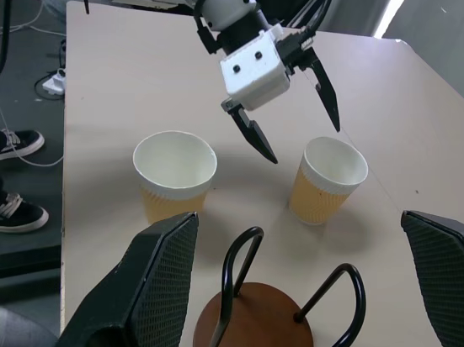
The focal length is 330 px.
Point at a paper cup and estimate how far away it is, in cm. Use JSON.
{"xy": [174, 162], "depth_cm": 32.9}
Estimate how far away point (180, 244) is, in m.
0.087
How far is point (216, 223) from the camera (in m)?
0.365
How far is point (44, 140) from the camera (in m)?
1.310
